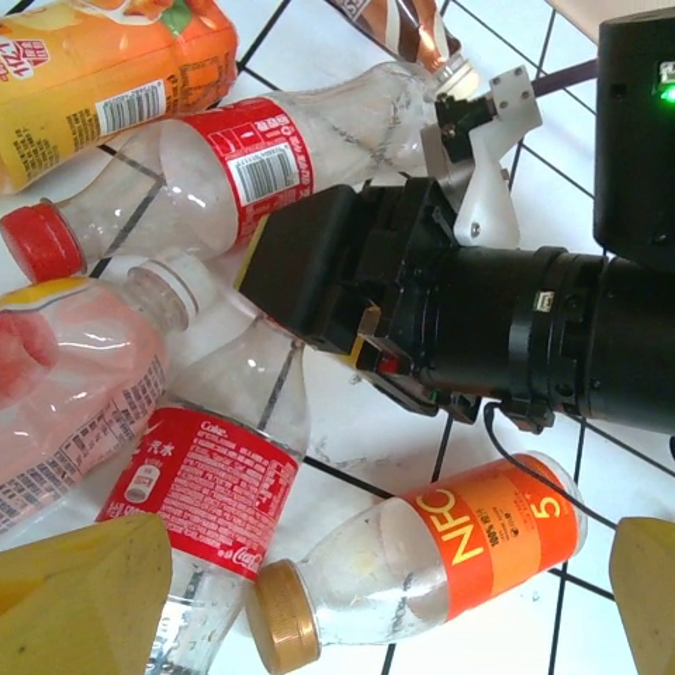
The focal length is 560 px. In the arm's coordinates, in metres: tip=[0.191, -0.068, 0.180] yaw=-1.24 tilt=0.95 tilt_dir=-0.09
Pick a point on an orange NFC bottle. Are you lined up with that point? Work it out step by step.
Orange NFC bottle: at (456, 542)
Going straight down, the gripper lands at: (221, 550)
Gap right in the image ≈ 0.096 m
Gap up in the image ≈ 0.004 m
Image right, in the arm's axes = (cos(yaw), sin(yaw)) = (cos(-1.24), sin(-1.24)) = (0.325, -0.946)
Image up, in the arm's axes = (-sin(yaw), cos(yaw)) = (0.946, 0.325)
Move = gap right × image right + gap up × image up = 0.096 × (0.325, -0.946) + 0.004 × (0.946, 0.325) = (0.035, -0.090) m
Goal = tip + move = (0.191, -0.068) + (0.035, -0.090) = (0.226, -0.158) m
Length of the move = √(0.035² + (-0.090)²) = 0.097 m
Lined up (within 0.02 m)? 0.097 ≥ 0.02, so no
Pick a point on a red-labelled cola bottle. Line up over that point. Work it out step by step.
Red-labelled cola bottle: at (238, 162)
Going straight down, the gripper lands at: (221, 550)
Gap right in the image ≈ -0.009 m, after correcting for the viewing angle (in raw pixels, the point is right of the landing spot)
Gap up in the image ≈ 0.156 m
Image right, in the arm's axes = (cos(yaw), sin(yaw)) = (cos(-1.24), sin(-1.24)) = (0.325, -0.946)
Image up, in the arm's axes = (-sin(yaw), cos(yaw)) = (0.946, 0.325)
Move = gap right × image right + gap up × image up = -0.009 × (0.325, -0.946) + 0.156 × (0.946, 0.325) = (0.145, 0.059) m
Goal = tip + move = (0.191, -0.068) + (0.145, 0.059) = (0.336, -0.009) m
Length of the move = √(0.145² + 0.059²) = 0.157 m
Lined up already (within 0.02 m)? 0.157 ≥ 0.02, so no
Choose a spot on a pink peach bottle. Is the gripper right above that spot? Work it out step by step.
Pink peach bottle: at (34, 394)
Going straight down, the gripper lands at: (221, 550)
Gap right in the image ≈ -0.063 m
Gap up in the image ≈ 0.045 m
Image right, in the arm's axes = (cos(yaw), sin(yaw)) = (cos(-1.24), sin(-1.24)) = (0.325, -0.946)
Image up, in the arm's axes = (-sin(yaw), cos(yaw)) = (0.946, 0.325)
Move = gap right × image right + gap up × image up = -0.063 × (0.325, -0.946) + 0.045 × (0.946, 0.325) = (0.022, 0.074) m
Goal = tip + move = (0.191, -0.068) + (0.022, 0.074) = (0.213, 0.006) m
Length of the move = √(0.022² + 0.074²) = 0.077 m
Lined up (within 0.02 m)? 0.077 ≥ 0.02, so no
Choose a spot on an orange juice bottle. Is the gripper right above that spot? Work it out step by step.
Orange juice bottle: at (62, 63)
Going straight down, the gripper lands at: (221, 550)
Gap right in the image ≈ -0.080 m
Gap up in the image ≈ 0.180 m
Image right, in the arm's axes = (cos(yaw), sin(yaw)) = (cos(-1.24), sin(-1.24)) = (0.325, -0.946)
Image up, in the arm's axes = (-sin(yaw), cos(yaw)) = (0.946, 0.325)
Move = gap right × image right + gap up × image up = -0.080 × (0.325, -0.946) + 0.180 × (0.946, 0.325) = (0.144, 0.134) m
Goal = tip + move = (0.191, -0.068) + (0.144, 0.134) = (0.335, 0.066) m
Length of the move = √(0.144² + 0.134²) = 0.197 m
Lined up (within 0.02 m)? 0.197 ≥ 0.02, so no
